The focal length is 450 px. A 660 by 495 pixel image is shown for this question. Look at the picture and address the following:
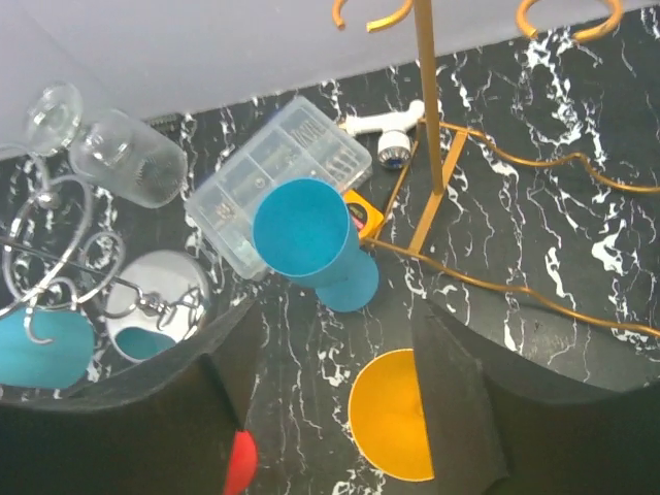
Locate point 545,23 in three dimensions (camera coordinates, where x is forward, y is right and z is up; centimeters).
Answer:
(53.5, 26.2, 27.3)

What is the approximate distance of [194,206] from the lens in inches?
21.55

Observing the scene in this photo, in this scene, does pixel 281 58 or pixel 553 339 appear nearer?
pixel 553 339

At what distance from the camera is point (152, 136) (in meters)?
0.391

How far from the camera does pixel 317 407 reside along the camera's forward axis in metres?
0.472

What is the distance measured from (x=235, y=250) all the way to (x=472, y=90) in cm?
34.4

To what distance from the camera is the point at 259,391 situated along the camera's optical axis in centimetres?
49.5

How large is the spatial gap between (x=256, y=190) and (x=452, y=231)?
232 mm

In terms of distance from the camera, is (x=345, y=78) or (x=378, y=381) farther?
(x=345, y=78)

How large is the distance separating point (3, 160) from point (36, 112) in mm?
501

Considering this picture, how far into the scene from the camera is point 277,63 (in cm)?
57.7

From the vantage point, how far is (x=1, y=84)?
1.920 ft

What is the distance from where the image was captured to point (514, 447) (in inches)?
2.50

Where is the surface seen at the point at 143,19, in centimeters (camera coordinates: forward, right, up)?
(50.4, -20.8, 25.6)

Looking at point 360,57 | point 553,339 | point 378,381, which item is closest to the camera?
point 378,381

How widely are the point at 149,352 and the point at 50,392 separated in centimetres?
15.7

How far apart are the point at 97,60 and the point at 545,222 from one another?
0.559m

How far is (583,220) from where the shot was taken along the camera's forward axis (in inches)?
17.99

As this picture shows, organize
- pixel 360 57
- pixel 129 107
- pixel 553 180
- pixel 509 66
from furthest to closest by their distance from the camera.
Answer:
pixel 129 107, pixel 360 57, pixel 509 66, pixel 553 180

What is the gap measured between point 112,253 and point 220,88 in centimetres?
26.7

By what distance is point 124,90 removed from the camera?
603 mm

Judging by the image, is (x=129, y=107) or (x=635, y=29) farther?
(x=129, y=107)

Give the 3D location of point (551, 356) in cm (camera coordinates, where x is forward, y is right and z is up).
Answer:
(42.5, 21.5, -10.6)
